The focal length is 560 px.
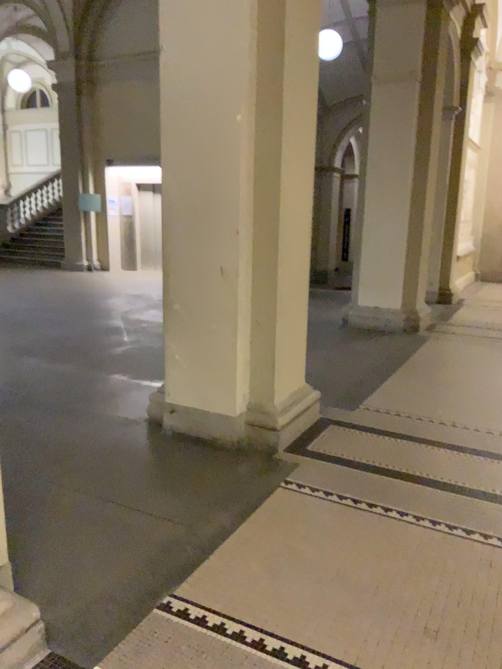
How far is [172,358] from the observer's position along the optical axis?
3797 mm

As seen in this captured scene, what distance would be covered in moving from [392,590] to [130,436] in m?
2.09

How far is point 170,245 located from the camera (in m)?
3.60

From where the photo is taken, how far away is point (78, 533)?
2.65 m

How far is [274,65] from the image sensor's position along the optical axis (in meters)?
3.34

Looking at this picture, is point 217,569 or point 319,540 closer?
point 217,569

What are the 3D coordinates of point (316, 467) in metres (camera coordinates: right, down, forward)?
(0.39, 0.82, 3.38)

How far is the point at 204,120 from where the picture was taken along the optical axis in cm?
330

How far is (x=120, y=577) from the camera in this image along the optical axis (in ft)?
7.64

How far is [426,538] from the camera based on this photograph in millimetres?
2637

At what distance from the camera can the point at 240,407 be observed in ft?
12.0

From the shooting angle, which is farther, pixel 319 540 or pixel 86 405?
pixel 86 405

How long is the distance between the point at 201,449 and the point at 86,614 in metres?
1.59

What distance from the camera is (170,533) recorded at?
2.66 metres

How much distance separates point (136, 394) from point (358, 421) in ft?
5.92

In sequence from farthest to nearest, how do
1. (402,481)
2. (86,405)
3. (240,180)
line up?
1. (86,405)
2. (240,180)
3. (402,481)

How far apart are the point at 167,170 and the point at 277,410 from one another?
67.4 inches

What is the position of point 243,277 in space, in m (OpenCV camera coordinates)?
(-0.06, -0.35, 3.55)

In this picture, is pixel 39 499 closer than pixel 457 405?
Yes

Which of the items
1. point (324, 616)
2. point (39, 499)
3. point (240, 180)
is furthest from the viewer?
point (240, 180)

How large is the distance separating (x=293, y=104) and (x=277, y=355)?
1.59 meters

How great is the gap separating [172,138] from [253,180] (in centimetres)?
56

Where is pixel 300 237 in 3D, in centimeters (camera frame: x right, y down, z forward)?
(32, -62, 367)
